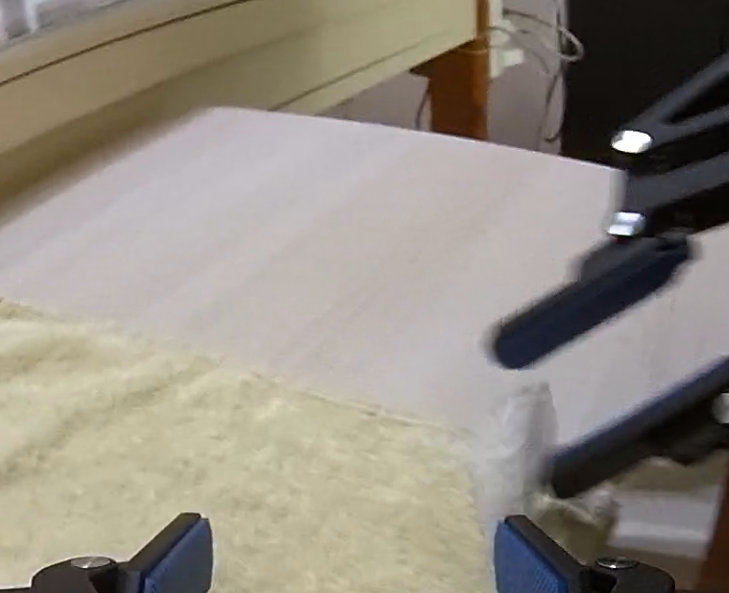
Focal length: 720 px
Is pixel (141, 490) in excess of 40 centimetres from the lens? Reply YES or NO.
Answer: NO
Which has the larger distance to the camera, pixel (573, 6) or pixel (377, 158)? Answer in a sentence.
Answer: Pixel (573, 6) is farther.
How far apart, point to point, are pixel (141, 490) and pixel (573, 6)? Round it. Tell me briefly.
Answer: Best guess: 108 centimetres.
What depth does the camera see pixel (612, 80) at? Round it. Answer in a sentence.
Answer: It's roughly 108 centimetres from the lens.
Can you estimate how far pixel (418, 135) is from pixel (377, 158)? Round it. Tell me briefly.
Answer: 4 centimetres or so.
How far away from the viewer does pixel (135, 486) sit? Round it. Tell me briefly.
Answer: Estimated at 20 centimetres.
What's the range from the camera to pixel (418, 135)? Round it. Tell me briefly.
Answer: Somewhere near 43 centimetres.
